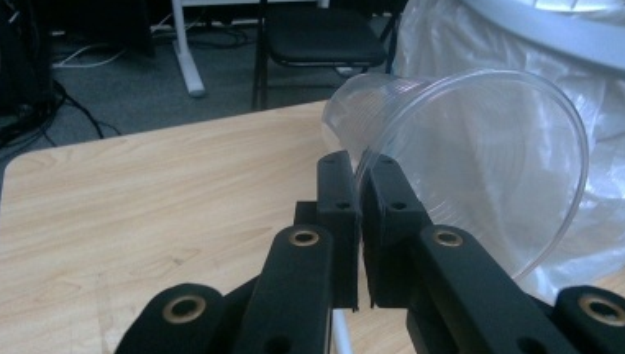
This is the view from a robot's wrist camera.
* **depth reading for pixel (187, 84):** 153.8 cm
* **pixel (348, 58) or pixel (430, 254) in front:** pixel (430, 254)
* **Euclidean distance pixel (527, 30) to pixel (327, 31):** 104.3 cm
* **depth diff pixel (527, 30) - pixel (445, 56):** -4.8 cm
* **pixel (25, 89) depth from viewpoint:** 120.7 cm
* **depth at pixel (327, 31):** 112.6 cm
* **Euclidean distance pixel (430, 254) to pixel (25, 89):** 153.9 cm
